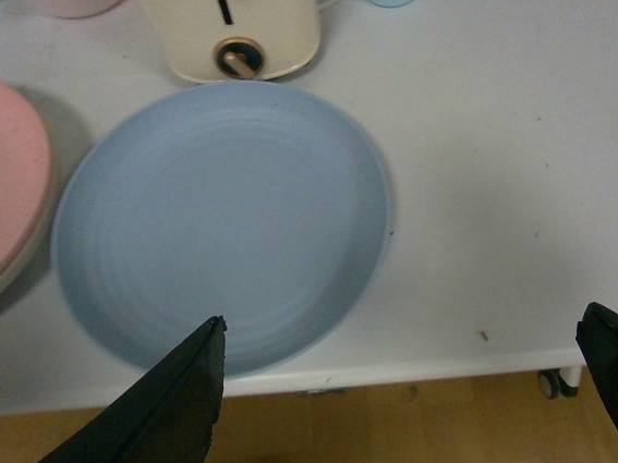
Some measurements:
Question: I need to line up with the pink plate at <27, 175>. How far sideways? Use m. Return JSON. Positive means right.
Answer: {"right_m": -0.24}

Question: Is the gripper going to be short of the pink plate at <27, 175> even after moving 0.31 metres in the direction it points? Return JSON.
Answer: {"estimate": false}

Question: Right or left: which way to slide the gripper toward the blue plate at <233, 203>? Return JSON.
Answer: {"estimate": "left"}

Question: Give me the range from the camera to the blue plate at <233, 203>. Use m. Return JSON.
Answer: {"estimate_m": 0.32}

